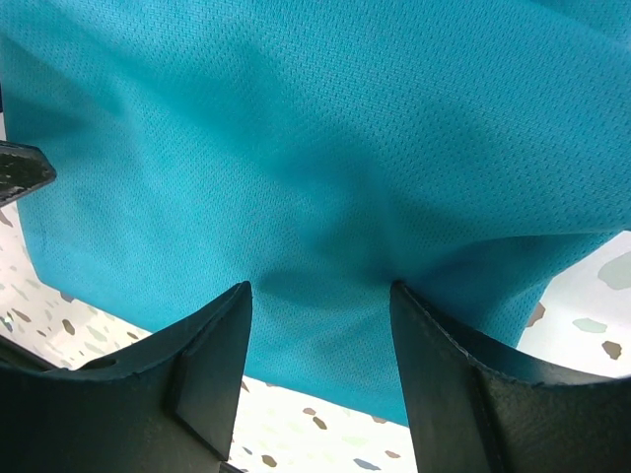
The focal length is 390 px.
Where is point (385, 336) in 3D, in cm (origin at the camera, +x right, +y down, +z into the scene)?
(2.5, 3.7, 15.5)

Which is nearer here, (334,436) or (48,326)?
(334,436)

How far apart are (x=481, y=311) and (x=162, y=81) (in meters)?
0.130

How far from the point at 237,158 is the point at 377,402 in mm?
121

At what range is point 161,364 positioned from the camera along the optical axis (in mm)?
70

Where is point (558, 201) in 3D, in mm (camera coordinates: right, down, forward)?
(60, -10, 98)

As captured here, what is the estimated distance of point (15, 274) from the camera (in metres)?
0.307

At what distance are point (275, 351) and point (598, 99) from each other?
14.7 centimetres

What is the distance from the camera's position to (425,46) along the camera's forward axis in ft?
0.321

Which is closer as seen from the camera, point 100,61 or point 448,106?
point 448,106

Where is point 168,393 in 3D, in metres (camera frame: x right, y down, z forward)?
(-0.028, 0.027, 0.069)

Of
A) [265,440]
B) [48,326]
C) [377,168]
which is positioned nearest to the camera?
[377,168]

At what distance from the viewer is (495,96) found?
95 millimetres

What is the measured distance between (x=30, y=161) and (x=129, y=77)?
0.146 feet

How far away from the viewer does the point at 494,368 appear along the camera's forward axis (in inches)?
2.78

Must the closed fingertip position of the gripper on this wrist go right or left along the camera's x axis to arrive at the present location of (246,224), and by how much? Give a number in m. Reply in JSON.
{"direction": "left", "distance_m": 0.028}

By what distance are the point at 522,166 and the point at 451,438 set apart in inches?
2.65

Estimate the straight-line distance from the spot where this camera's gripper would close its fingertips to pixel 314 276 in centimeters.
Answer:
0.5

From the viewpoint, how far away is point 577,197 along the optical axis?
0.313 ft

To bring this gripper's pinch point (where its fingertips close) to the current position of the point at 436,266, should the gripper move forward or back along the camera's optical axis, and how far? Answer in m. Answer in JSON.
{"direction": "back", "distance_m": 0.021}

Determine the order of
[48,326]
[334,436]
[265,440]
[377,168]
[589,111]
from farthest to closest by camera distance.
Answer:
1. [48,326]
2. [265,440]
3. [334,436]
4. [377,168]
5. [589,111]

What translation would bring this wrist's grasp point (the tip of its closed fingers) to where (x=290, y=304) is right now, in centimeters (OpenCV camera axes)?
(-1.2, 0.7, 1.1)

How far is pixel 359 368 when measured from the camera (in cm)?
16.6

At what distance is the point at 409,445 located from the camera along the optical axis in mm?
241

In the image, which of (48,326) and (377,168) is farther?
(48,326)

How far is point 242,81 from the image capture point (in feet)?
0.382

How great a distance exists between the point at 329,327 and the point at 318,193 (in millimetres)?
59
